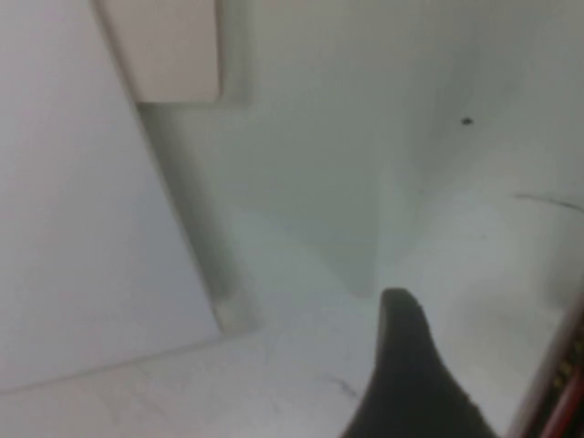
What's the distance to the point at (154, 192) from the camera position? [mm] From the viewpoint of this photo, the point at (154, 192) is 133 mm away.
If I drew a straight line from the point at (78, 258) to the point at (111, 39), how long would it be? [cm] Straight-line distance, the point at (78, 258) to the point at (111, 39): 5.5 cm.
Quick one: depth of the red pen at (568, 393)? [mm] The estimated depth of the red pen at (568, 393) from the camera is 144 mm.
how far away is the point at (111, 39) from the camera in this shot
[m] The camera sees the point at (111, 39) at a depth of 0.123 m.
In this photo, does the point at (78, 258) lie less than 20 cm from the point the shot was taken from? Yes.
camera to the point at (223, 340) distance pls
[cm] Measured from the camera, the point at (223, 340) is 14.8 cm away.
